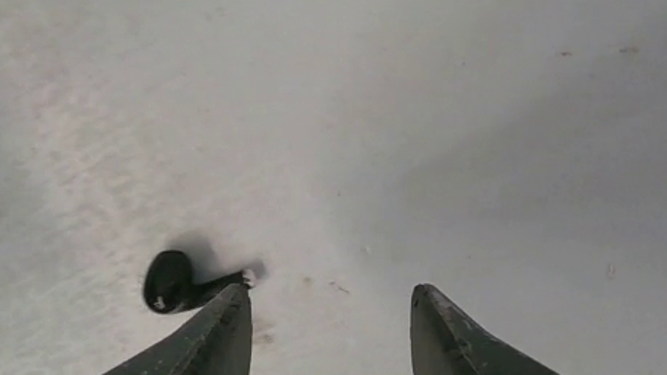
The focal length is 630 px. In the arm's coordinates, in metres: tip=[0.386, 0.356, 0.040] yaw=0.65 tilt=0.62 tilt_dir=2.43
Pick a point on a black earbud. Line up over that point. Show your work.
Black earbud: pixel (173, 295)
Where the gripper would land: (343, 257)
Offset right in the image: about -0.049 m
Offset up in the image: about -0.012 m
Image right, in the arm's axes = (cos(yaw), sin(yaw)) = (cos(0.65), sin(0.65)) = (0.796, 0.605)
Image up, in the arm's axes = (-sin(yaw), cos(yaw)) = (-0.605, 0.796)
Move = offset right * image right + offset up * image up = -0.049 * (0.796, 0.605) + (-0.012) * (-0.605, 0.796) = (-0.032, -0.039) m
New position = tip + move = (0.386, 0.356) + (-0.032, -0.039) = (0.354, 0.317) m
Distance to move = sqrt((-0.032)^2 + (-0.039)^2) = 0.050 m
Lined up before the move (within 0.02 m)? 0.050 >= 0.02, so no
